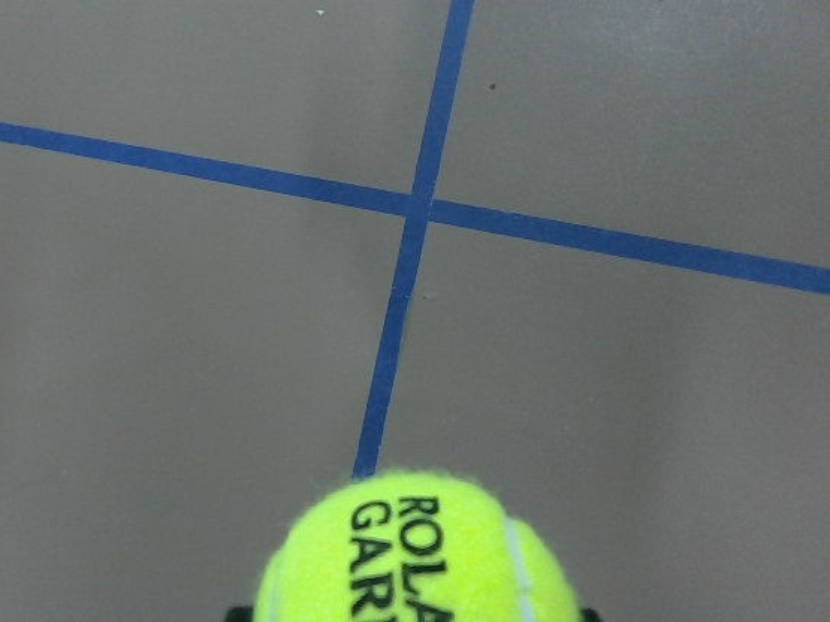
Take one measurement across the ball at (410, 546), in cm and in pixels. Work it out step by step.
Physical size: about 4.5 cm
Edges: (281, 546), (545, 546)
Size in the image = 545 - 281 = 264 px
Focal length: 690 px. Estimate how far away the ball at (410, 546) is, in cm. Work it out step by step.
Distance = focal length * physical size / size in the image = 690 * 4.5 / 264 = 11.8 cm
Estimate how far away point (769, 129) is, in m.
0.273
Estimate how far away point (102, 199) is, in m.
0.349
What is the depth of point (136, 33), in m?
0.346
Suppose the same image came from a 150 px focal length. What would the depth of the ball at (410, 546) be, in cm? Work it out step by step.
Distance = focal length * physical size / size in the image = 150 * 4.5 / 264 = 2.6 cm
